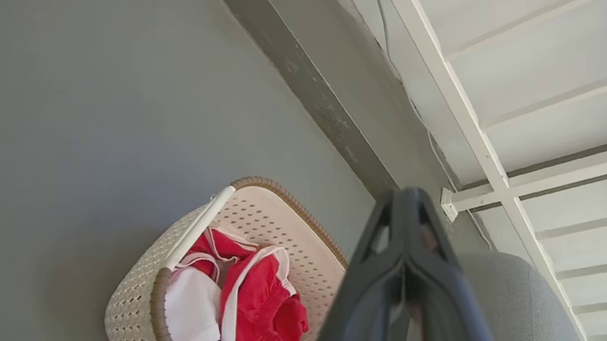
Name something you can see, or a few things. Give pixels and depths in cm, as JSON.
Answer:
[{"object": "basket", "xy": [140, 308], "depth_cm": 38.6}]

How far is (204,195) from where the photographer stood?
23.70 inches

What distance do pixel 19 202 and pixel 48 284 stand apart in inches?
3.34

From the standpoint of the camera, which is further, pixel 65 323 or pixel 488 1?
pixel 488 1

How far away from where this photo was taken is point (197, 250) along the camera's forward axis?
53.2 cm

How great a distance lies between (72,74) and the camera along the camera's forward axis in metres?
0.522

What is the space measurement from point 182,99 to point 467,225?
2.908 ft

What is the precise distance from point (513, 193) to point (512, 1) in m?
0.474

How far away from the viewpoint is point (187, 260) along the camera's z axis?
51.2 centimetres

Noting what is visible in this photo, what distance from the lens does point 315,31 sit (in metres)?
0.813

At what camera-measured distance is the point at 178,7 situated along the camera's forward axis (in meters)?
0.670

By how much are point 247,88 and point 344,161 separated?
10.54 inches

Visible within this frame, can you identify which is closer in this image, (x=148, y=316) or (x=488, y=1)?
(x=148, y=316)

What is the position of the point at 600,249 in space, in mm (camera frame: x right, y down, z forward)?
(844, 227, 1011)

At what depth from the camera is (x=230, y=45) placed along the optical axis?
2.392ft

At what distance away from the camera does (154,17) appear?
63.2cm

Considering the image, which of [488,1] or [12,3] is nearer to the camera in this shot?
[12,3]

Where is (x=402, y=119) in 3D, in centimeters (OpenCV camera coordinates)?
(25.1, -13.4, 101.5)
